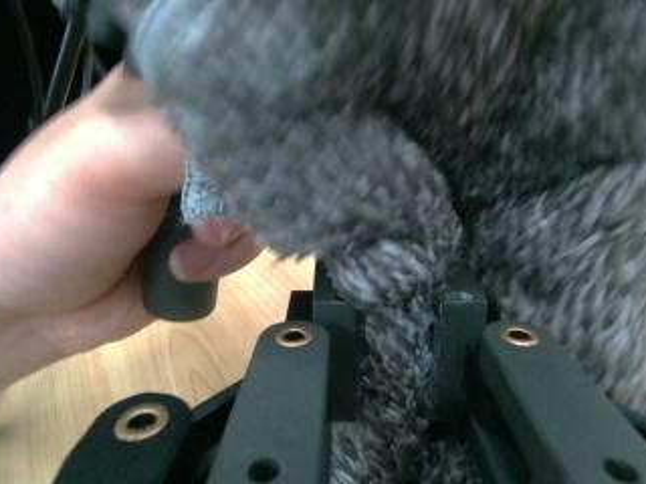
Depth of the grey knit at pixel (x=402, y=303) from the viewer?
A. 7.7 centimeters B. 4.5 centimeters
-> A
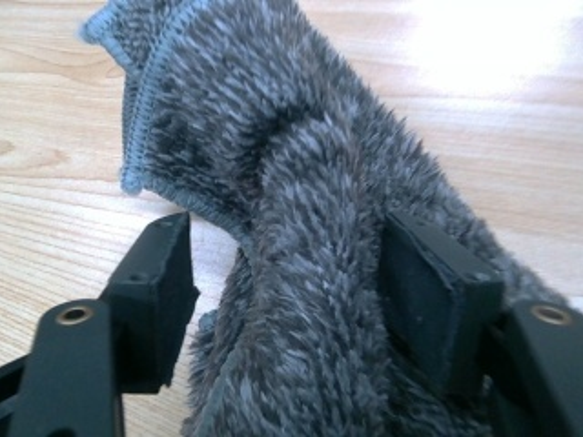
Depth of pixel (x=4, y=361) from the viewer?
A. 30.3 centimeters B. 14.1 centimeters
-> B
